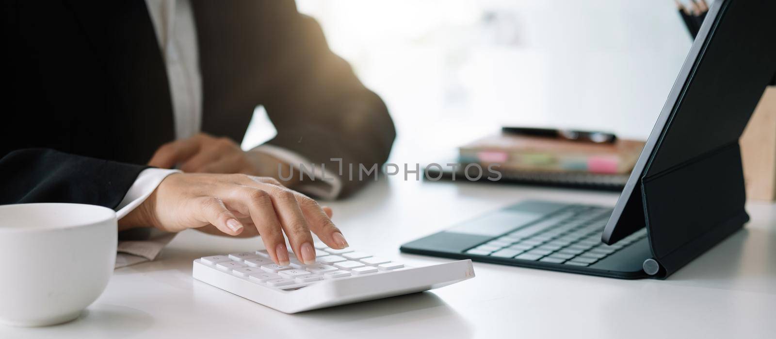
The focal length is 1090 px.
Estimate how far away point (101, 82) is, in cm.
101.8
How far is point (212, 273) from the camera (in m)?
0.725
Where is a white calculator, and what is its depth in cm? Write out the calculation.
Position in the image: (322, 278)
Opposite edges: (194, 276), (473, 276)
Size in the image = 473 - 194 = 279 px
Actual size: about 17.9 cm
Depth = focal length * actual size / size in the image = 1090 * 17.9 / 279 = 69.9 cm
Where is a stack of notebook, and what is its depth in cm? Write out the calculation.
Position in the image: (545, 161)
Opposite edges: (426, 167), (636, 161)
Size in the image = sqrt((636 - 426)^2 + (167 - 161)^2) = 210 px
Actual size: about 22.3 cm
Depth = focal length * actual size / size in the image = 1090 * 22.3 / 210 = 115.7 cm
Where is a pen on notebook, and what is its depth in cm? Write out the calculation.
Position in the image: (563, 134)
Opposite edges: (501, 129), (616, 138)
Size in the image = sqrt((616 - 501)^2 + (138 - 129)^2) = 115 px
Actual size: about 13.0 cm
Depth = focal length * actual size / size in the image = 1090 * 13.0 / 115 = 123.2 cm
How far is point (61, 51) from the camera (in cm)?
97.1
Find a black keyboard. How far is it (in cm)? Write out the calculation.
Position in the image: (558, 239)
Opposite edges: (464, 252), (646, 228)
Size in the image = sqrt((646 - 464)^2 + (252 - 228)^2) = 184 px
Actual size: about 14.1 cm
Depth = focal length * actual size / size in the image = 1090 * 14.1 / 184 = 83.5 cm
